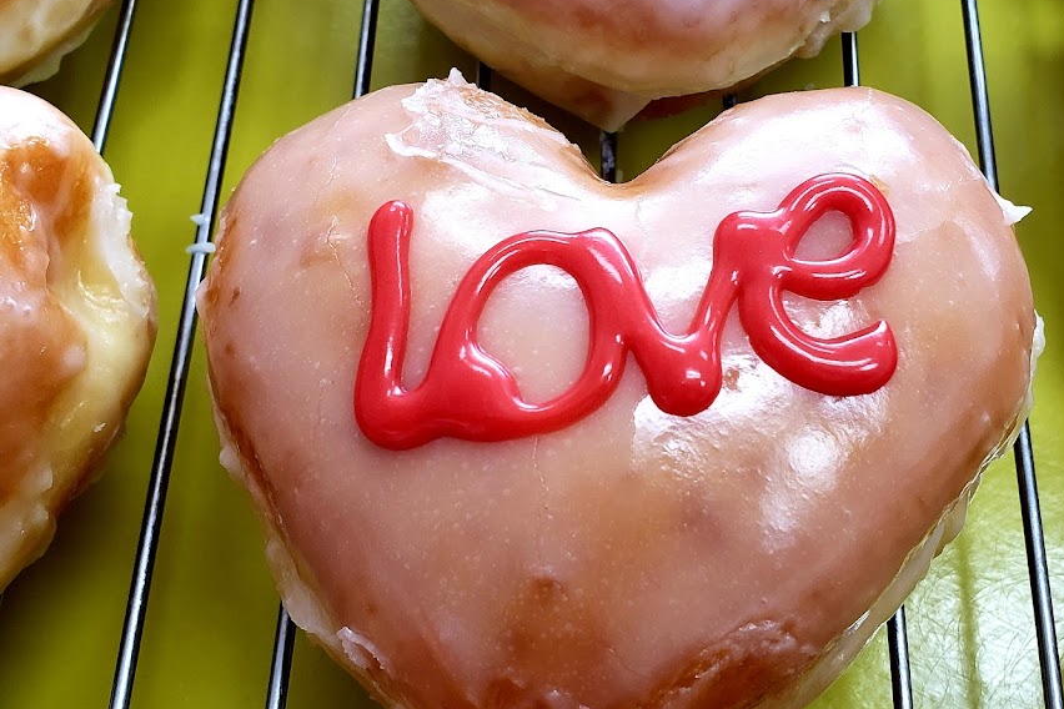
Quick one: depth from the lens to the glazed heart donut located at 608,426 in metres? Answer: 0.239 metres
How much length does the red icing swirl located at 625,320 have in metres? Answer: 0.063 metres
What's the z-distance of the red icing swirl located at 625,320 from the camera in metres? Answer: 0.241 metres
